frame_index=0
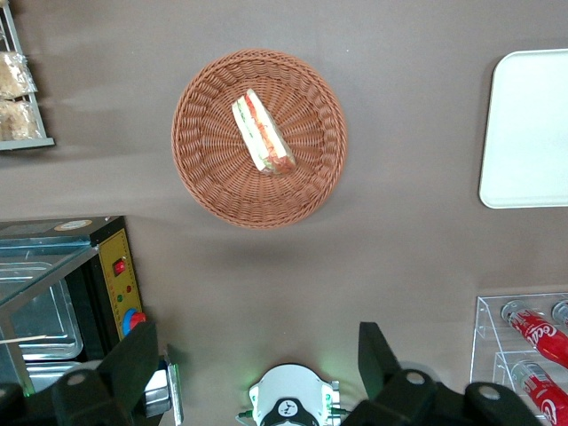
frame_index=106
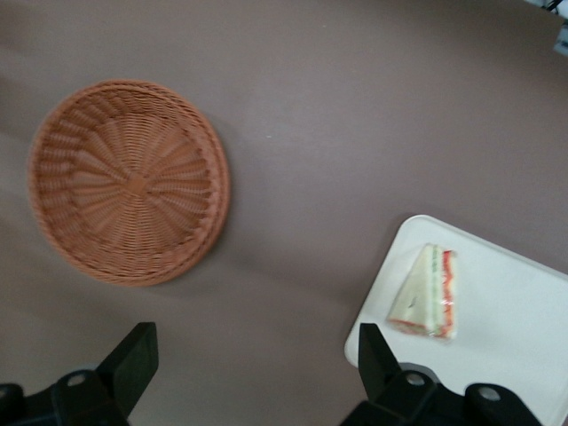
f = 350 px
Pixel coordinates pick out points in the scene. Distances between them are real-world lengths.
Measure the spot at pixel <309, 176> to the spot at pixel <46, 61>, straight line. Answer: 44.1 centimetres
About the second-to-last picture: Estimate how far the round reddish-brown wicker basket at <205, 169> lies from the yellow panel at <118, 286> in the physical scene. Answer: 27.2 centimetres
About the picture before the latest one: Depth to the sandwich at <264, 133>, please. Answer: 52.1 centimetres
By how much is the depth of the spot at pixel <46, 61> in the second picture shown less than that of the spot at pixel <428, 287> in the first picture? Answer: 16.6 centimetres
